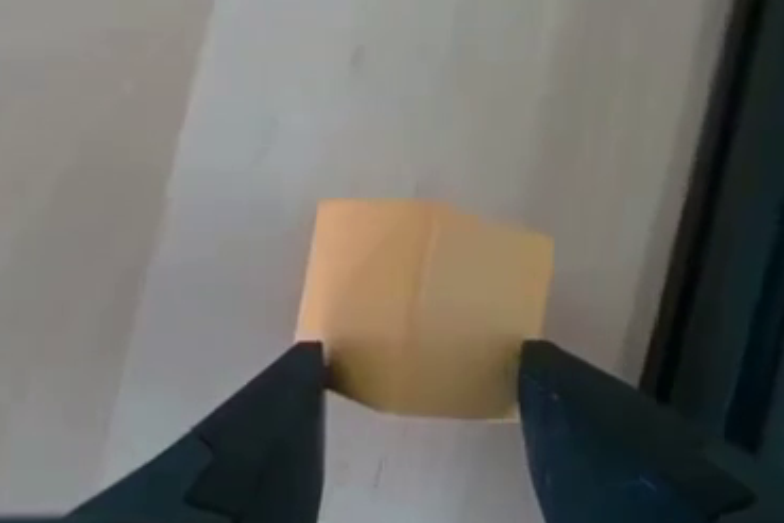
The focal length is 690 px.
1. Tell me the sideways distance I'd have to cover to line up with the black frame rail at x=755, y=169.
6.3 centimetres right
2. Along the gripper's forward direction, how far do the fingertips have left to the black frame rail at x=755, y=169?
2.6 centimetres
3. vertical offset, wrist-cam image, gripper line to the orange block at x=428, y=307
1.6 centimetres up
